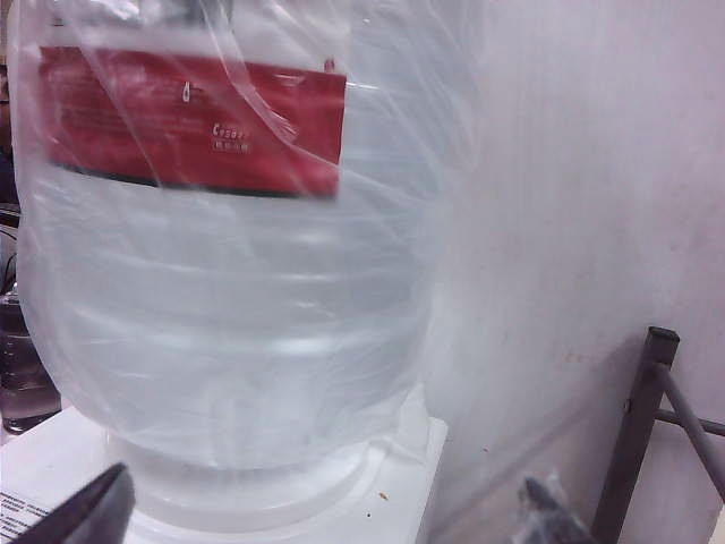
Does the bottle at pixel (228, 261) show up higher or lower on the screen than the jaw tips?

higher

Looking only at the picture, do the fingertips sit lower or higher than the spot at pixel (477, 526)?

higher

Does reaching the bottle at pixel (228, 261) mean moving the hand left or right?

left

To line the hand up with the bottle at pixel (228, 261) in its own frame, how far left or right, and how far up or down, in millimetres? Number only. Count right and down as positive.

[-59, 39]

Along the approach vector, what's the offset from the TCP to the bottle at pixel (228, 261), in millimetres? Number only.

142

